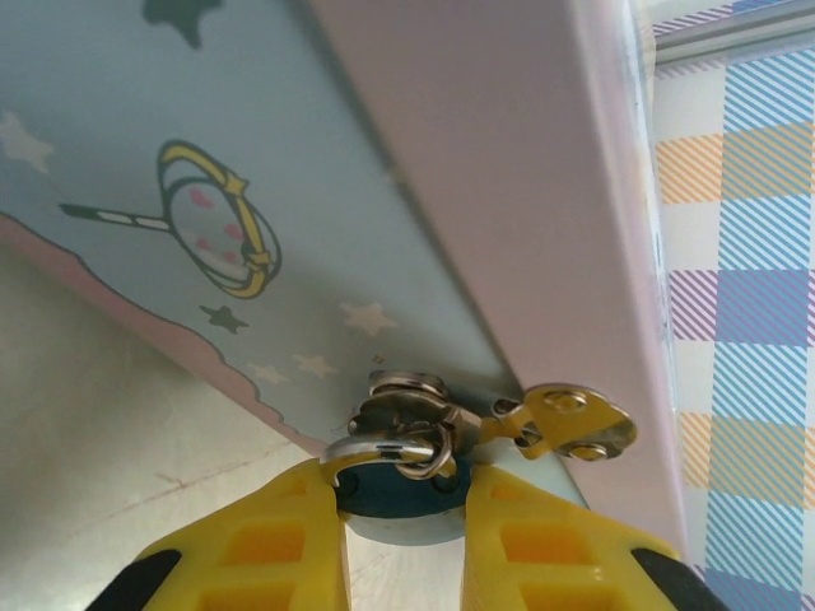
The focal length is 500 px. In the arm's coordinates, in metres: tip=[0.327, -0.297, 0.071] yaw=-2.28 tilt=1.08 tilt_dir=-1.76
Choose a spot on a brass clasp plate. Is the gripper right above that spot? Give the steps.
Brass clasp plate: at (576, 421)
Spot straight below the gripper: (404, 496)
Offset right in the image ≈ -0.002 m
Offset up in the image ≈ 0.017 m
Image right, in the arm's axes = (cos(yaw), sin(yaw)) = (cos(-2.28), sin(-2.28)) = (-0.651, -0.759)
Image up, in the arm's axes = (-sin(yaw), cos(yaw)) = (0.759, -0.651)
Move = offset right × image right + offset up × image up = -0.002 × (-0.651, -0.759) + 0.017 × (0.759, -0.651) = (0.014, -0.010) m
Target = tip + move = (0.327, -0.297) + (0.014, -0.010) = (0.341, -0.307) m
Distance to move = √(0.014² + (-0.010)²) = 0.017 m
Lined up (within 0.02 m)? 0.017 < 0.02, so yes
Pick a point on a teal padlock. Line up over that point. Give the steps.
Teal padlock: at (397, 494)
Spot straight below the gripper: (404, 496)
Offset right in the image ≈ -0.008 m
Offset up in the image ≈ 0.003 m
Image right, in the arm's axes = (cos(yaw), sin(yaw)) = (cos(-2.28), sin(-2.28)) = (-0.651, -0.759)
Image up, in the arm's axes = (-sin(yaw), cos(yaw)) = (0.759, -0.651)
Move = offset right × image right + offset up × image up = -0.008 × (-0.651, -0.759) + 0.003 × (0.759, -0.651) = (0.007, 0.004) m
Target = tip + move = (0.327, -0.297) + (0.007, 0.004) = (0.334, -0.293) m
Distance to move = √(0.007² + 0.004²) = 0.008 m
Lined up before moving (within 0.02 m)? 0.008 < 0.02, so yes
